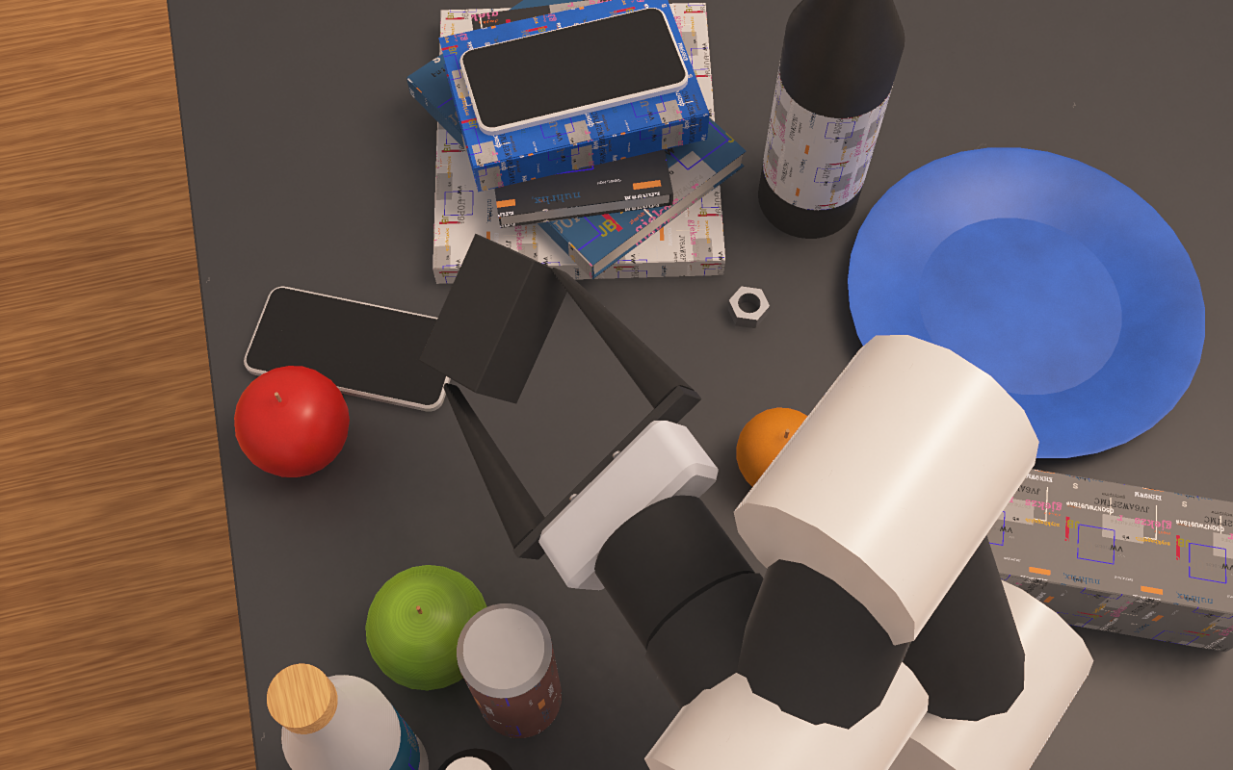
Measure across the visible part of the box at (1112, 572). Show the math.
Actual size ~ 9.8 cm
Endpoints: (1103, 629), (1127, 485)
Apparent size = sqrt((1127 - 1103)**2 + (629 - 485)**2) = 146 px
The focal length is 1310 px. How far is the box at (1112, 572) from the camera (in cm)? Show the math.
Depth = focal length * actual size / apparent size = 1310 * 9.8 / 146 = 87.9 cm
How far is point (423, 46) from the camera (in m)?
1.064
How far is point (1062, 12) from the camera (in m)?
1.076
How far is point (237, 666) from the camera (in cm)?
148.2
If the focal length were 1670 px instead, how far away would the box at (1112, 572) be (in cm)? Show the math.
Depth = focal length * actual size / apparent size = 1670 * 9.8 / 146 = 112.1 cm
